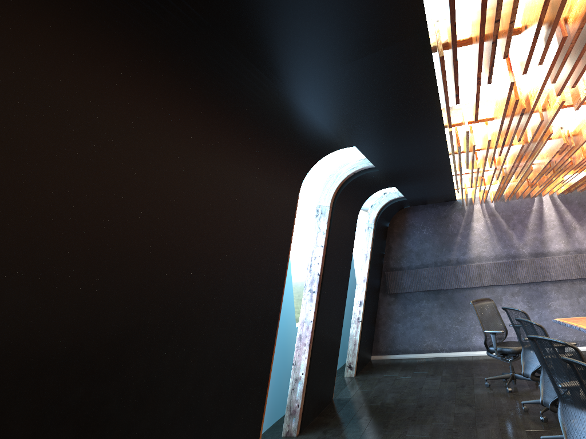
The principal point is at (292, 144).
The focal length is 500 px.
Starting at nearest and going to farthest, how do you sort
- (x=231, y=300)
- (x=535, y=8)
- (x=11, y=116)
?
(x=11, y=116)
(x=535, y=8)
(x=231, y=300)

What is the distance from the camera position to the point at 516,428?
549cm

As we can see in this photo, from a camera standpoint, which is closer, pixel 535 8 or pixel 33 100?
pixel 33 100

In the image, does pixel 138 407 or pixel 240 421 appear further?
pixel 240 421

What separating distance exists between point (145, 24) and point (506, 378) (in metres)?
7.48

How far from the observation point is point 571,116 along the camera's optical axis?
6.72 metres

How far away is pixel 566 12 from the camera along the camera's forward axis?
8.91 feet

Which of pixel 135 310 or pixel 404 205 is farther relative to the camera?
pixel 404 205

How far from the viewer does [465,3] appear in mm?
3510

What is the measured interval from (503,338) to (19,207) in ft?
25.2

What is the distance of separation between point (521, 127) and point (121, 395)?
384 cm

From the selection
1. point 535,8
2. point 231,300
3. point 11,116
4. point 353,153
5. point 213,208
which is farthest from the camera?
point 353,153

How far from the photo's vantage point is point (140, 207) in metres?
2.71

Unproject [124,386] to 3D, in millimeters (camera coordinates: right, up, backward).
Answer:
(-914, -1316, -2721)

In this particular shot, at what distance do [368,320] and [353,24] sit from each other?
27.1 feet

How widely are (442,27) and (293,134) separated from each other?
162cm

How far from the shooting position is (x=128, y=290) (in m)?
2.68

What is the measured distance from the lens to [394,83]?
11.3 feet

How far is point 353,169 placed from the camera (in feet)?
21.0

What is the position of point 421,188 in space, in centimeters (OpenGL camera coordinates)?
(210, -72, -822)

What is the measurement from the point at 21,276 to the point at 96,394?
0.88 metres

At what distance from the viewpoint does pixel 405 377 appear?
852 centimetres

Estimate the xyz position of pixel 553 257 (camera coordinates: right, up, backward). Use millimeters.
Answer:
(5095, -2215, -9809)
